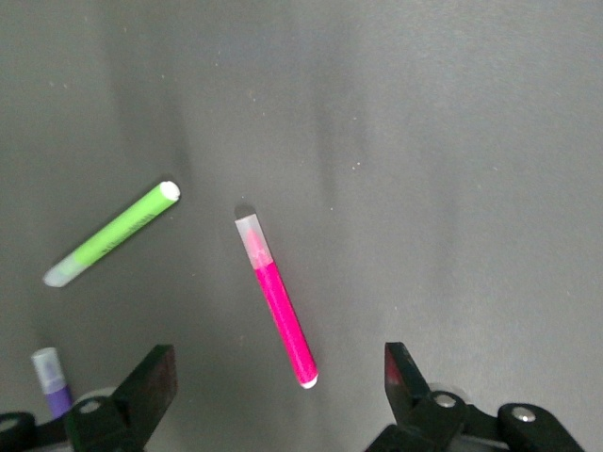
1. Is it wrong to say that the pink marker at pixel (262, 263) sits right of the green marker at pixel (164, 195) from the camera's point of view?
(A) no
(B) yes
(A) no
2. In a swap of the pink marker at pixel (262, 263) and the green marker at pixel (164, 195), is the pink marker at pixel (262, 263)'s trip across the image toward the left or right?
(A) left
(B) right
(A) left
